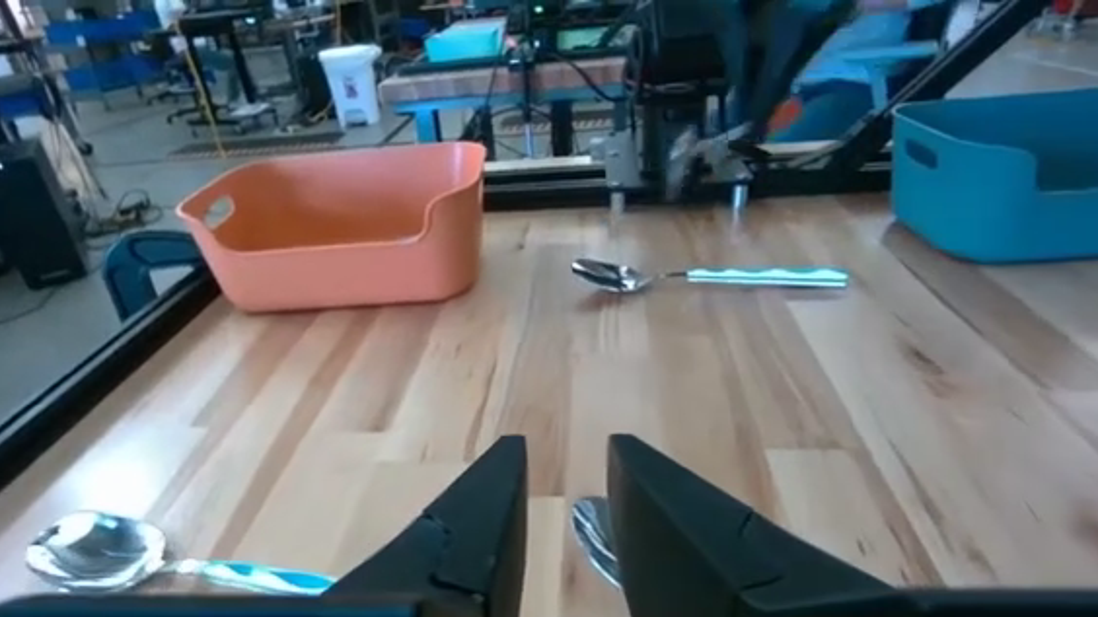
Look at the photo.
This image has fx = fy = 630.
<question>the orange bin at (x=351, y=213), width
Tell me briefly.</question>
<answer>About 7.4 inches across.</answer>
